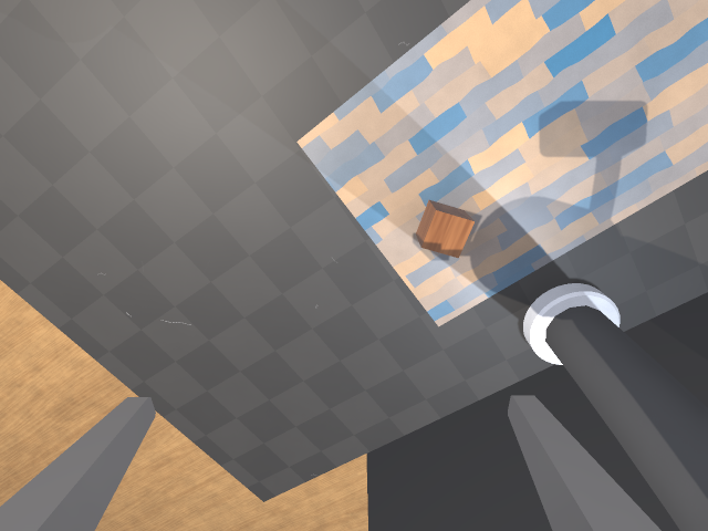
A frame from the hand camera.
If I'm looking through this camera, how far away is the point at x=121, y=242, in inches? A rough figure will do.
About 15 inches from the camera.
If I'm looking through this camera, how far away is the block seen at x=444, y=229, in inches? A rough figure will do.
About 13 inches from the camera.
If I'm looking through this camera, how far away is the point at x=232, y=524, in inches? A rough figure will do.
About 62 inches from the camera.
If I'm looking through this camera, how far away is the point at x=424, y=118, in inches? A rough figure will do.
About 13 inches from the camera.
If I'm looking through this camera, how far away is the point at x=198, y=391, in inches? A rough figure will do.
About 18 inches from the camera.
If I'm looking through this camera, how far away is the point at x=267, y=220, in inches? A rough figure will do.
About 14 inches from the camera.
